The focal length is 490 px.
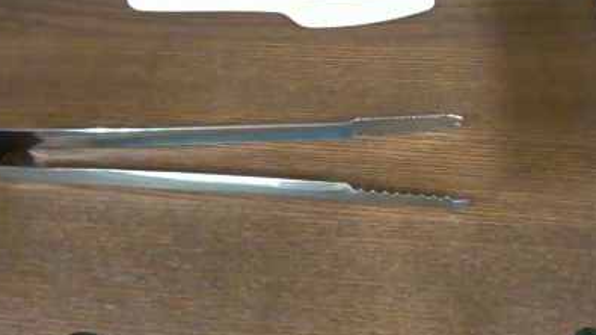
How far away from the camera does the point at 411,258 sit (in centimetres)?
19.6

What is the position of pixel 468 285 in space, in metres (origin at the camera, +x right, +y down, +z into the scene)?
(0.067, 0.047, 0.186)

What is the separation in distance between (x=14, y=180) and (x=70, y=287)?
70 mm

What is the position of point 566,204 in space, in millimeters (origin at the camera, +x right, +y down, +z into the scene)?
(112, 15, 194)

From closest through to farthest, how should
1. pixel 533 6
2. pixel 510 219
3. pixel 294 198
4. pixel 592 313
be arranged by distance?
pixel 592 313, pixel 510 219, pixel 294 198, pixel 533 6

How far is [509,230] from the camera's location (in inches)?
7.62

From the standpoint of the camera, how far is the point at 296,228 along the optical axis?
21.2cm

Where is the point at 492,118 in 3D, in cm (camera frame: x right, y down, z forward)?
(9.0, -2.3, 22.0)

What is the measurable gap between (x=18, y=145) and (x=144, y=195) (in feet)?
0.263

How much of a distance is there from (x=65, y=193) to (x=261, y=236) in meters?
0.101

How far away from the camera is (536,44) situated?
0.771ft

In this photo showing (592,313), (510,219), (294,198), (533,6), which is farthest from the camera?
(533,6)

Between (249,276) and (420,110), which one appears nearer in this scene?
(249,276)

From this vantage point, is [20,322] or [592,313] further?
[20,322]

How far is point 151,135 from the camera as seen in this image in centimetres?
24.9

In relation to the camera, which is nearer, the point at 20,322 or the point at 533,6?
the point at 20,322

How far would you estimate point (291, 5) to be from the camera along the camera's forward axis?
27.6 cm

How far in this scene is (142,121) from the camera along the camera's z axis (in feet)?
0.836

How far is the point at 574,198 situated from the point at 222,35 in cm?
19.4

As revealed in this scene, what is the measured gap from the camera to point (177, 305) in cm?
20.5

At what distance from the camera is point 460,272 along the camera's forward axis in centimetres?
18.9

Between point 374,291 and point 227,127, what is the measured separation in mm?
107

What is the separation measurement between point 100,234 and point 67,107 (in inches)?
3.16
